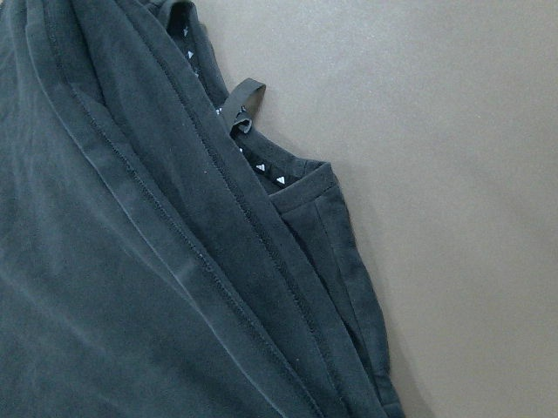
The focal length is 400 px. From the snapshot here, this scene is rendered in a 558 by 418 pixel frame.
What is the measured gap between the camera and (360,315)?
0.777ft

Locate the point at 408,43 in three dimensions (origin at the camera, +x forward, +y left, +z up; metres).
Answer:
(0.259, -0.082, 0.105)

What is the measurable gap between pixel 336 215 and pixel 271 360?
0.094 metres

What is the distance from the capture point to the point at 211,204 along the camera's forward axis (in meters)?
0.280

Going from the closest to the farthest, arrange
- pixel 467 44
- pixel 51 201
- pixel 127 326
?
pixel 467 44 < pixel 127 326 < pixel 51 201

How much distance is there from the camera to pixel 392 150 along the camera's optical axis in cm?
25.2

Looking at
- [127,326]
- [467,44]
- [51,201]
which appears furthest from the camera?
[51,201]

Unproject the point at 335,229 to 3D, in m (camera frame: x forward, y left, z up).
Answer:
(0.244, -0.033, -0.013)

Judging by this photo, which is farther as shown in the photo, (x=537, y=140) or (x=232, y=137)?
(x=232, y=137)

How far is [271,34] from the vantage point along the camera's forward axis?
0.296m

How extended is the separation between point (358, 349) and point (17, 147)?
0.329m

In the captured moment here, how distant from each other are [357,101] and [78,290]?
245 mm

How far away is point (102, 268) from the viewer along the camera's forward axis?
30.0cm

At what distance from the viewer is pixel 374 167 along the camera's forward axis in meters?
0.254

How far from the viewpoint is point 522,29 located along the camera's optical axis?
0.237 metres

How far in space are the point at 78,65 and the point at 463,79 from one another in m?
0.294

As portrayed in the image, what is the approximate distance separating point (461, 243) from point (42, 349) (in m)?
0.307

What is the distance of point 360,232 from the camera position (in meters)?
0.251

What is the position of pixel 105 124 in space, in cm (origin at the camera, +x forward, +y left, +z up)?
(31.4, 13.7, 6.5)

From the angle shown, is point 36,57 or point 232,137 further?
point 36,57

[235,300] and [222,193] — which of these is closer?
[235,300]

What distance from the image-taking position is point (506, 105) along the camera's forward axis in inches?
9.18
